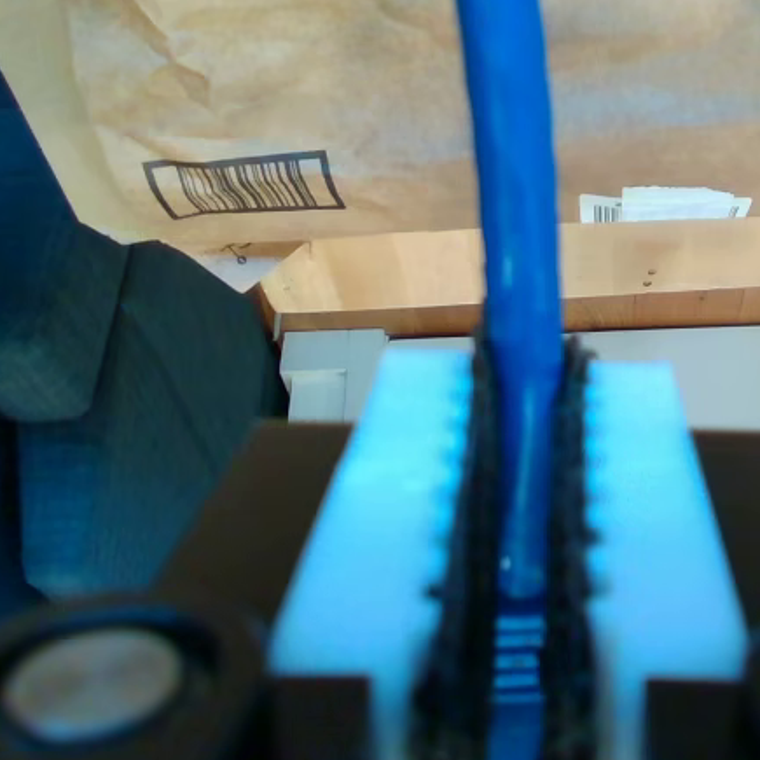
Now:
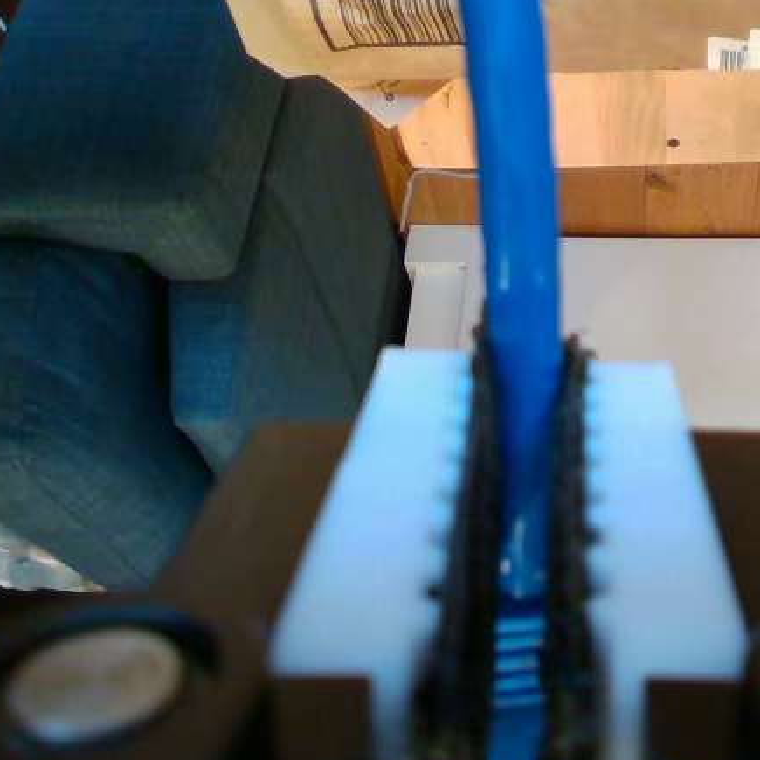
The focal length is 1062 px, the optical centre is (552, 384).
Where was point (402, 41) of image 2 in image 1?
[252, 206]
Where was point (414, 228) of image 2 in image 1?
[290, 335]
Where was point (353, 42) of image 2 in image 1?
[196, 210]
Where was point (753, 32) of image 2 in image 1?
[627, 190]
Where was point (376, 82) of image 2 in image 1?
[225, 246]
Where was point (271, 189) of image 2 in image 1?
[130, 316]
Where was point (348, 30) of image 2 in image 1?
[189, 199]
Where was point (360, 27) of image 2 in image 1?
[203, 195]
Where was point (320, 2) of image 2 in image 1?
[156, 172]
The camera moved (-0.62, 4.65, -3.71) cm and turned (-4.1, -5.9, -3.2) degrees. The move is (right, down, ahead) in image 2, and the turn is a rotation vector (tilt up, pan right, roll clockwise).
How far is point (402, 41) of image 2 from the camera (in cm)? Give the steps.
Same point in image 1: (252, 206)
Lens distortion: small
With the camera's turn undone = (252, 206) rotated by (4.1, 5.9, 3.2) degrees = (376, 118)
Disparity in y = 118 − 41 = 77 px
Pixels from centre = 118 − 384 = -266 px
Depth = (focal length × move down − pixels from centre × move ahead) / disparity = (1062 × 4.65 − (-266) × (-3.71)) / 77 = (4938.3 − 986.86) / 77 = 3951.44 / 77 = 51.3 cm
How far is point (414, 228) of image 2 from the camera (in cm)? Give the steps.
Same point in image 1: (290, 335)
Lens distortion: small
With the camera's turn undone = (290, 335) rotated by (4.1, 5.9, 3.2) degrees = (407, 249)
Disparity in y = 249 − 228 = 21 px
Pixels from centre = 249 − 384 = -135 px
Depth = (focal length × move down − pixels from centre × move ahead) / disparity = (1062 × 4.65 − (-135) × (-3.71)) / 21 = (4938.3 − 500.85) / 21 = 4437.45 / 21 = 211.3 cm
